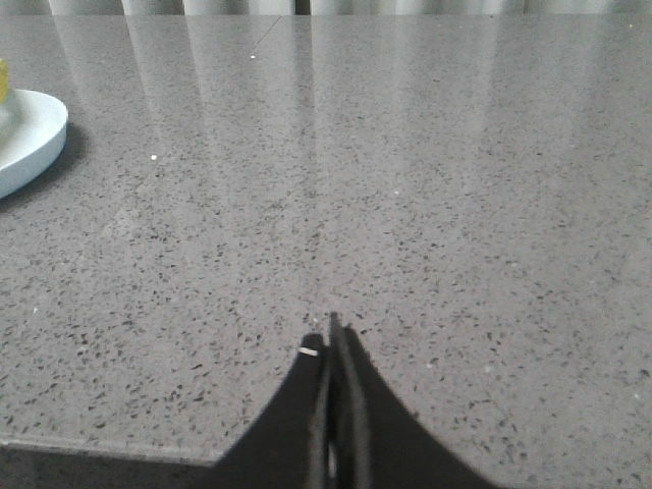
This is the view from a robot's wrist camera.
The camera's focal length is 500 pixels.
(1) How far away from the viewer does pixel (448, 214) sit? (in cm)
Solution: ~26.0 centimetres
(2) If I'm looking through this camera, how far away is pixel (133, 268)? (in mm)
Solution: ~229 millimetres
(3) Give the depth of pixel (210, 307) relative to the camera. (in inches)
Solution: ~8.1 inches
